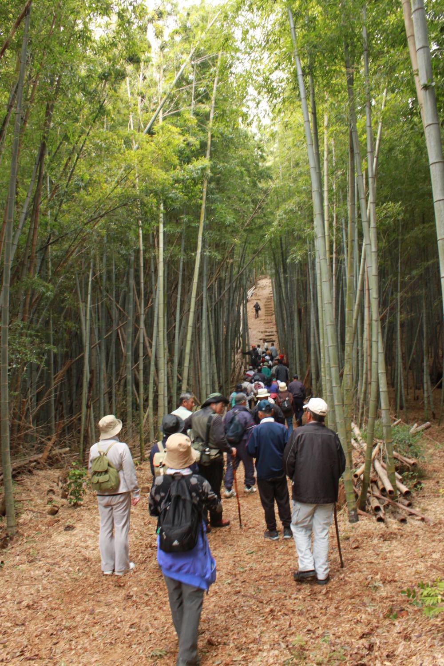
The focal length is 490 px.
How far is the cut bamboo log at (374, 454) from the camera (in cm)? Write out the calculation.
Edge pixels: (379, 444), (353, 477)
True span: about 38.8 cm
Apparent span = sqrt((379 - 353)^2 + (477 - 444)^2) = 42 px
Distance from the camera = focal length * true span / apparent span = 490 * 38.8 / 42 = 452.7 cm
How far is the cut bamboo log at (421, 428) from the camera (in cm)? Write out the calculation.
Edge pixels: (409, 431), (431, 423)
True span: about 32.2 cm
Apparent span = sqrt((431 - 409)^2 + (431 - 423)^2) = 23 px
Distance from the camera = focal length * true span / apparent span = 490 * 32.2 / 23 = 686.0 cm
